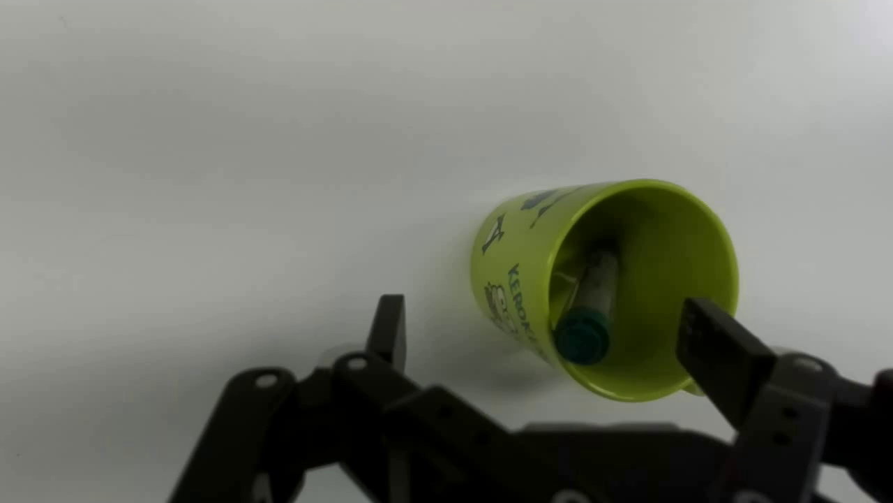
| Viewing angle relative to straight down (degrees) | 14 |
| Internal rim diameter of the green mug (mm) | 73 |
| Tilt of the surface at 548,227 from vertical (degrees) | 0 |
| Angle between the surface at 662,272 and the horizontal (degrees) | 78 |
